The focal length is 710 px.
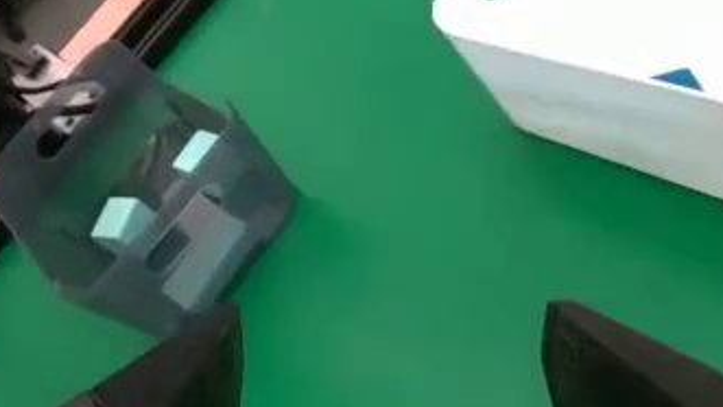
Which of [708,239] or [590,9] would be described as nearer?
[708,239]

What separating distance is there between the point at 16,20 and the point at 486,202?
11.170 ft

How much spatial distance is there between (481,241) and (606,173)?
66mm

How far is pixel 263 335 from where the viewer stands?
1.265ft

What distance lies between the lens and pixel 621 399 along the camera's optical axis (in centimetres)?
8.4

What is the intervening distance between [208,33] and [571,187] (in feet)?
1.181

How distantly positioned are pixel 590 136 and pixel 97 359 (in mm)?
322

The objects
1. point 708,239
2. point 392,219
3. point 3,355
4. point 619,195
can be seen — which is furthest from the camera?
point 3,355

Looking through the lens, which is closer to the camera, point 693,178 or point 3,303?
point 693,178

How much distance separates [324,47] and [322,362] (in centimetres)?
23.7

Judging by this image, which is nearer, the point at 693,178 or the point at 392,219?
the point at 693,178

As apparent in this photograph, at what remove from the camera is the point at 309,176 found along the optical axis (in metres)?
0.437

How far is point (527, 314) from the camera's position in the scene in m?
0.319

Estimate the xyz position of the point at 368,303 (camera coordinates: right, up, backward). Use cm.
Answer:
(0.3, -5.1, -36.4)

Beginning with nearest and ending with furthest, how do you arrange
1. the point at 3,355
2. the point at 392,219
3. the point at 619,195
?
the point at 619,195 < the point at 392,219 < the point at 3,355

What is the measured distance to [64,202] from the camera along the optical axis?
0.503m

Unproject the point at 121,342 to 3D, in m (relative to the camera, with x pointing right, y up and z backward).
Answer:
(-0.152, -0.087, -0.437)

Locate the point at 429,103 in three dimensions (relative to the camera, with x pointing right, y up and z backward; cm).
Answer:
(3.9, 5.8, -41.9)

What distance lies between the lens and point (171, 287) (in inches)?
14.99

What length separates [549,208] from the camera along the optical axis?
1.123 ft

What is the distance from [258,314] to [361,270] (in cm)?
6.5

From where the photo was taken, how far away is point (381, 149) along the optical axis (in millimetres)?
418

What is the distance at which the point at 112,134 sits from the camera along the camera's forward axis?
0.512 meters
